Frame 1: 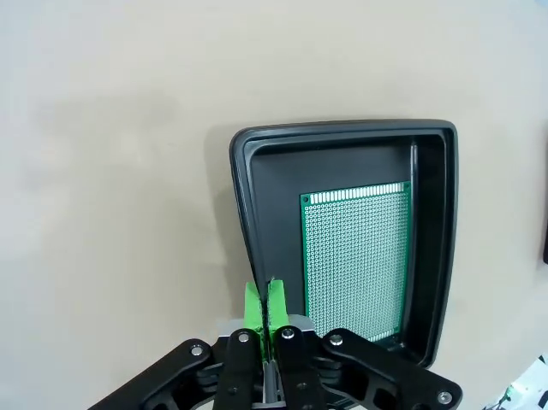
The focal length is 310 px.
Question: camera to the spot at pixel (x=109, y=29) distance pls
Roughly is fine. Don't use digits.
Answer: Five inches.

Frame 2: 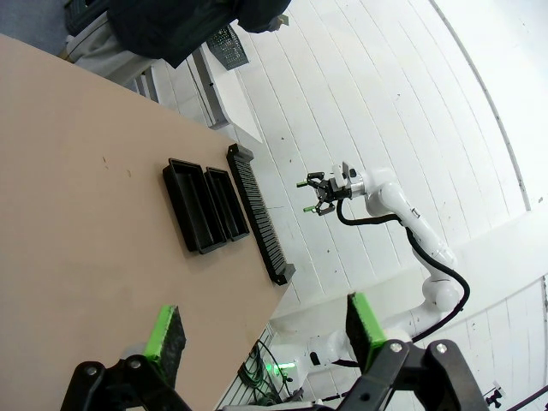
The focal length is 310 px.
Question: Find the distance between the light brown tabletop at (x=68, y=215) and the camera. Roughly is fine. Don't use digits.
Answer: Twelve inches.

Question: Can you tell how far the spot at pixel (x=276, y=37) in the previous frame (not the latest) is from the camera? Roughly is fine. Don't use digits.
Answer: Six inches.

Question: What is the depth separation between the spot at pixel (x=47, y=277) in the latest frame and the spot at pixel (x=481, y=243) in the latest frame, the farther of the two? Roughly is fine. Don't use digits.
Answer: Sixty-one inches.

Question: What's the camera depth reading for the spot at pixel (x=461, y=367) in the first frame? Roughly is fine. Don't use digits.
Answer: Ten inches.

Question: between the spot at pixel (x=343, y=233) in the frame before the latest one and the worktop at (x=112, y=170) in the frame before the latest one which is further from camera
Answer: The spot at pixel (x=343, y=233) in the frame before the latest one.

